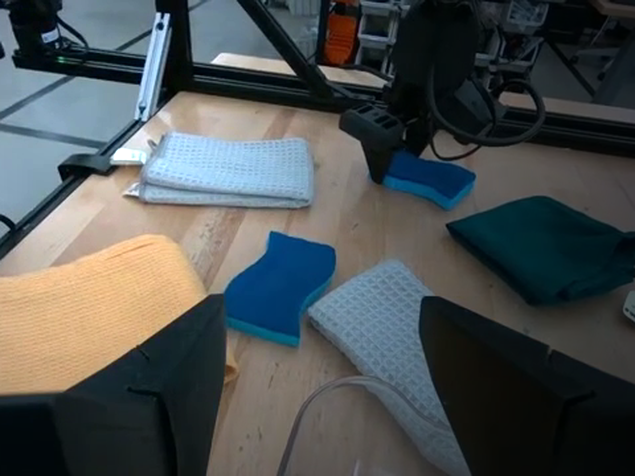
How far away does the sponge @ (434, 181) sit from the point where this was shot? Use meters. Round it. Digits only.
0.46
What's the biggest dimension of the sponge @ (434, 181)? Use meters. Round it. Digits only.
0.09
